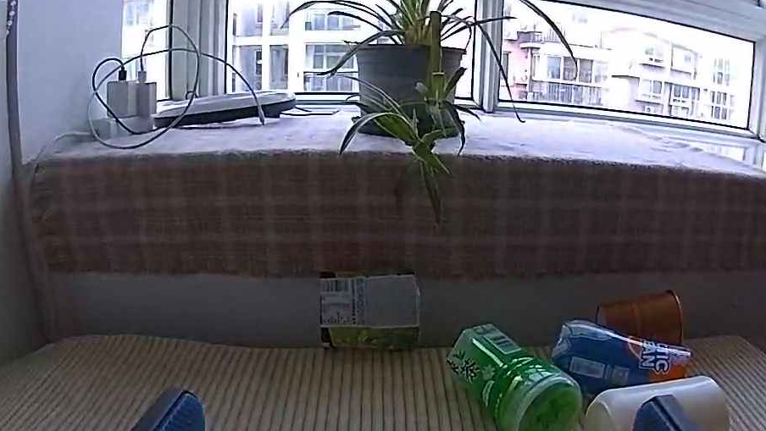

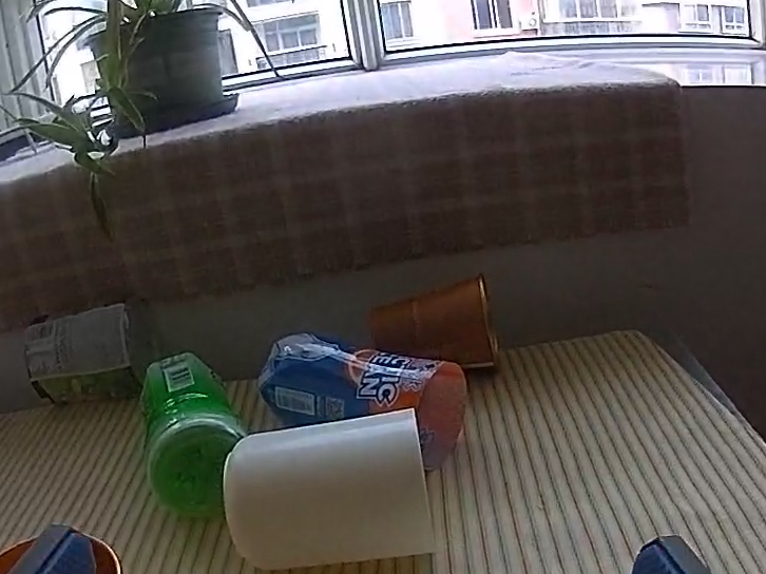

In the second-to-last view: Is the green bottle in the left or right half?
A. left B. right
B
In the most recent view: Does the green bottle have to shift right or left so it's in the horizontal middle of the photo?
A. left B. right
B
